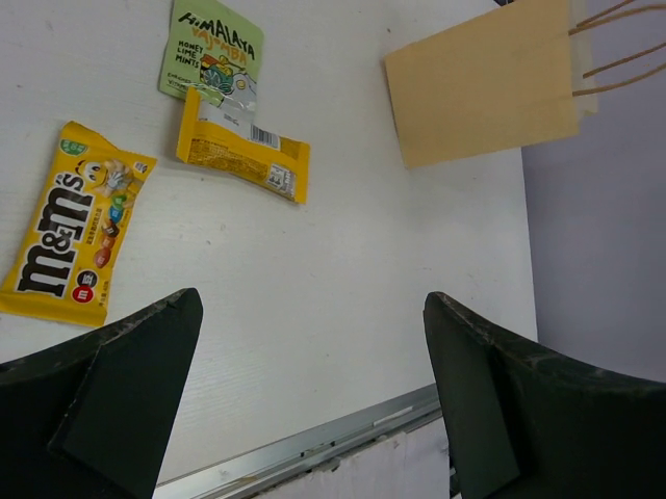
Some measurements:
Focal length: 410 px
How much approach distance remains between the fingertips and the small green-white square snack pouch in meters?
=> 0.295
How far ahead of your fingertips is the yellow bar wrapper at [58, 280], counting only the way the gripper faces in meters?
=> 0.073
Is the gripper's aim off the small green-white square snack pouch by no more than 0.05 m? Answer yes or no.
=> no
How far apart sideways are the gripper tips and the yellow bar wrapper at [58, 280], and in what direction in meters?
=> left 0.172
